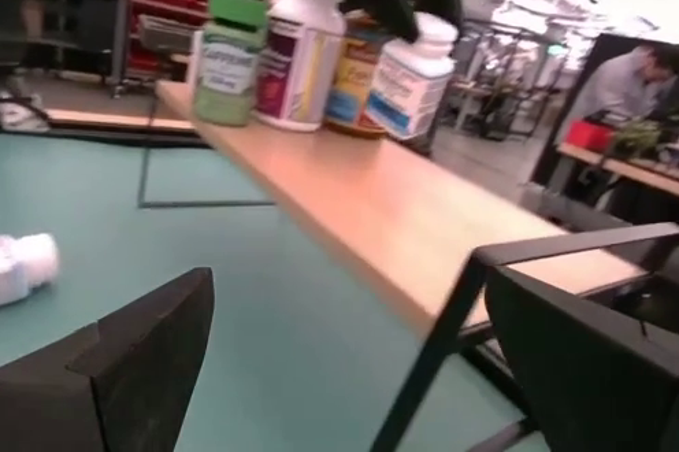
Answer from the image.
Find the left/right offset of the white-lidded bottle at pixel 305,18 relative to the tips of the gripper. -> Something like 1.1 centimetres left.
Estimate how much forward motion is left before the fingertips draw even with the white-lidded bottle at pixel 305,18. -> 27.1 centimetres along the approach axis.
